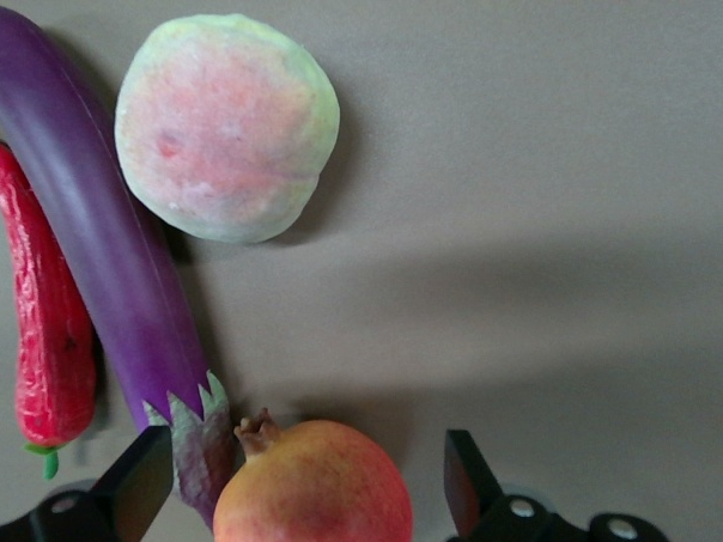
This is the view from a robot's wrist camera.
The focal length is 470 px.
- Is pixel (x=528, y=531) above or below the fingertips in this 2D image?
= below
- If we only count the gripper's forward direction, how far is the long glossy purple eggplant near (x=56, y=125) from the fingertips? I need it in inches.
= 1.1
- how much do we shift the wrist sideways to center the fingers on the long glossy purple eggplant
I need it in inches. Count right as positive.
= -3.9
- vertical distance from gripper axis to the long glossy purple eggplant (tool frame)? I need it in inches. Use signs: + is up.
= 4.5
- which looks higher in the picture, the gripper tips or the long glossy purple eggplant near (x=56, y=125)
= the long glossy purple eggplant near (x=56, y=125)
